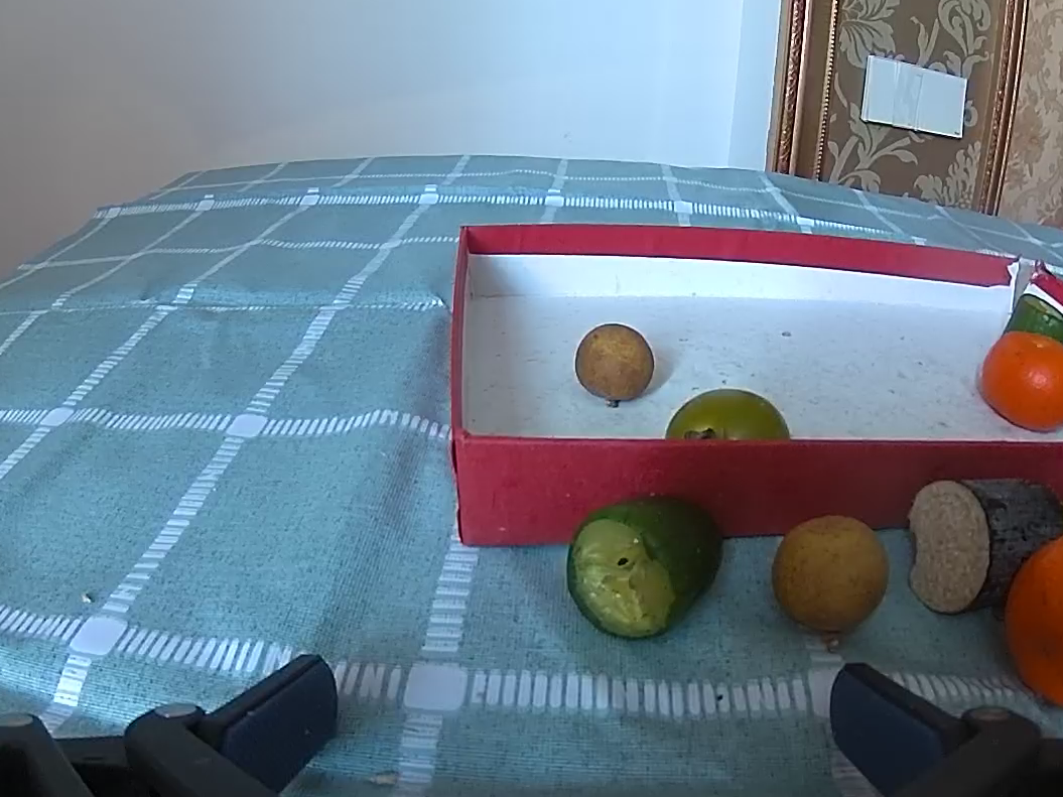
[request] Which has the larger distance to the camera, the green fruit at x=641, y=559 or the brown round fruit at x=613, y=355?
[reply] the brown round fruit
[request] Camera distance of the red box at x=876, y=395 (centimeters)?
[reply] 28.3 cm
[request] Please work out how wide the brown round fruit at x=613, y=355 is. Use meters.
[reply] 0.027 m
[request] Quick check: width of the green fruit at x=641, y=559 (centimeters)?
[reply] 3.7 cm
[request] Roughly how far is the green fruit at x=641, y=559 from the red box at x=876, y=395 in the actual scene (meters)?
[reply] 0.167 m
